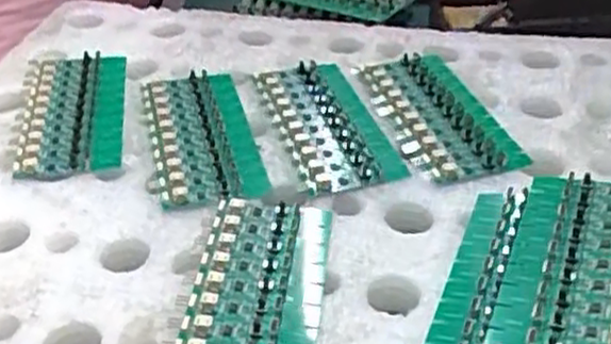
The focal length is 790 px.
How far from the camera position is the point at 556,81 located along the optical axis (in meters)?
0.534

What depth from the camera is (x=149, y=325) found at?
14.69 inches

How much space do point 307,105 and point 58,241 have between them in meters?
0.181

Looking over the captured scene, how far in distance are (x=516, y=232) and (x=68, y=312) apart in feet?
0.731

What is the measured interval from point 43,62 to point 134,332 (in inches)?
10.70

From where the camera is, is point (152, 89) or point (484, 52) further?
point (484, 52)

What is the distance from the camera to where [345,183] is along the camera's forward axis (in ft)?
1.483

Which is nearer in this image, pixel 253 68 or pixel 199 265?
pixel 199 265

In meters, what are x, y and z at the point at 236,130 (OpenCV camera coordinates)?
(-0.043, -0.026, 0.497)

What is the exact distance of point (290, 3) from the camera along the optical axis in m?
0.693

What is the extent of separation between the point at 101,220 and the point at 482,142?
229 mm

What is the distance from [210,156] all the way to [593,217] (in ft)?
0.714

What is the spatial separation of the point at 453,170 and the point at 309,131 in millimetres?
93

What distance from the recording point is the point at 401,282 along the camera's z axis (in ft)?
1.297

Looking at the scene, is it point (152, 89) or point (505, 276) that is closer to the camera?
point (505, 276)

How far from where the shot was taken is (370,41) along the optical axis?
1.960ft

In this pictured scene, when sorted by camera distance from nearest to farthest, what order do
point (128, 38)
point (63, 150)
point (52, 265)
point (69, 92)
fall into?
1. point (52, 265)
2. point (63, 150)
3. point (69, 92)
4. point (128, 38)

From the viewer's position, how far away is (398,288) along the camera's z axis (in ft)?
1.285

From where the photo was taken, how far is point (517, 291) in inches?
13.88

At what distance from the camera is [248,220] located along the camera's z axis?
426 mm

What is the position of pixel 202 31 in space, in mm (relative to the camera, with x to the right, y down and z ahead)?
(-81, -111, 622)

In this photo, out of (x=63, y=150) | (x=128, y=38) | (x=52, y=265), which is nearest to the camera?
(x=52, y=265)

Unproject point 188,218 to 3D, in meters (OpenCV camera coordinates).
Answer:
(-0.063, 0.025, 0.429)
